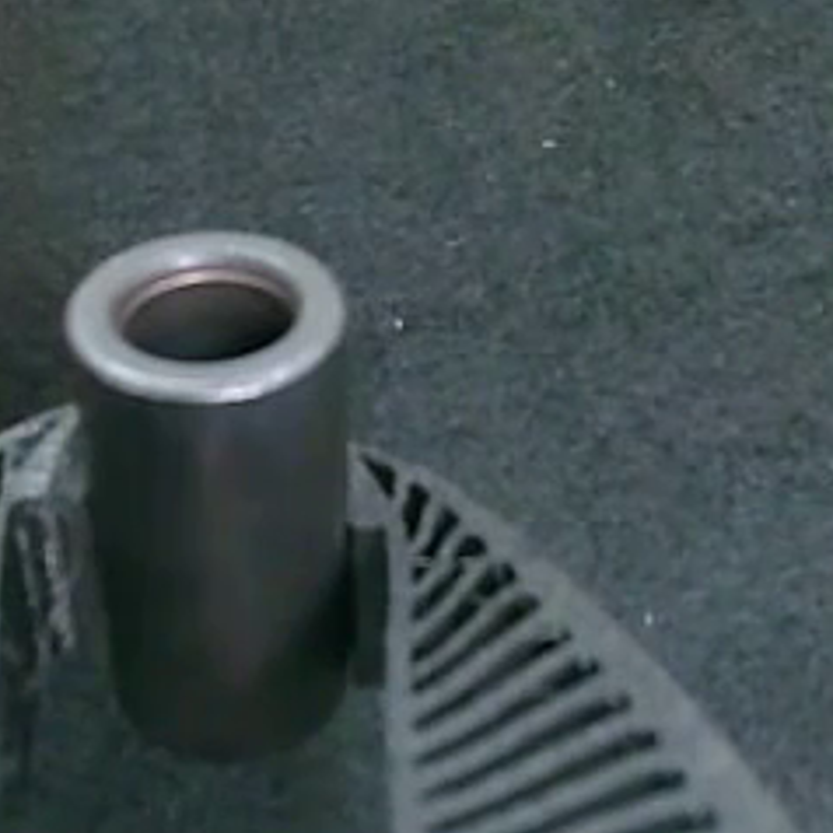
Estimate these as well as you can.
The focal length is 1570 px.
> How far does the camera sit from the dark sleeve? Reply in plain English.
It's about 109mm away.
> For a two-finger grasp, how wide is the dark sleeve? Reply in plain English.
The dark sleeve: about 18mm.
